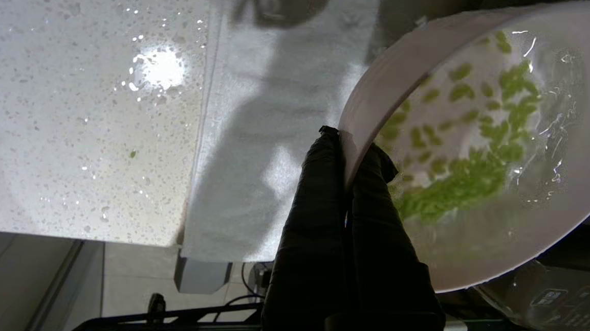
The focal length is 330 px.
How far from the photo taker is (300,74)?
331 millimetres

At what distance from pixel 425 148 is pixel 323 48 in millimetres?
192

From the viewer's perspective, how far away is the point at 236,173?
362 millimetres

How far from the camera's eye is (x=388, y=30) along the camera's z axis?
330 millimetres

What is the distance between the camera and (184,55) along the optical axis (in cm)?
29.9

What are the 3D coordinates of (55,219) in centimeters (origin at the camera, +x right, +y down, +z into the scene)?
(-24.1, 5.5, 34.4)

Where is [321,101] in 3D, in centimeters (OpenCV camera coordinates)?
(2.8, -6.7, 35.0)

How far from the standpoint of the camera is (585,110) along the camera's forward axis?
14.8 cm

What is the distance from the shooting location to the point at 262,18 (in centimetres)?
29.7

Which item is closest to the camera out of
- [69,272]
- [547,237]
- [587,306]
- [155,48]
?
[547,237]

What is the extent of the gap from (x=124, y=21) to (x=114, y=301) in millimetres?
1453

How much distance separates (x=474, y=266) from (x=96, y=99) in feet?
1.04

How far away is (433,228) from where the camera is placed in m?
0.18

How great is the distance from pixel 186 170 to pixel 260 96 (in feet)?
0.36

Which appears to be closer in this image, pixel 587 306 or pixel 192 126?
pixel 587 306

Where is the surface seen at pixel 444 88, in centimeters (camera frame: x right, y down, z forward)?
(6.9, -3.6, 15.3)

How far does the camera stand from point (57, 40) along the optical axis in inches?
10.72

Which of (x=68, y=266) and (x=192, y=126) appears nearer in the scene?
(x=192, y=126)

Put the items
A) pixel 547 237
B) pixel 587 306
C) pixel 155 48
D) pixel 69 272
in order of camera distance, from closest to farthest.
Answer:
pixel 547 237 < pixel 587 306 < pixel 155 48 < pixel 69 272

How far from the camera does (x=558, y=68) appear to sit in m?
0.14

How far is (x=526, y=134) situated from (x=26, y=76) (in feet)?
1.18

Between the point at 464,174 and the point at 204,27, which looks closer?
the point at 464,174

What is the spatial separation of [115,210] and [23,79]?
143 mm
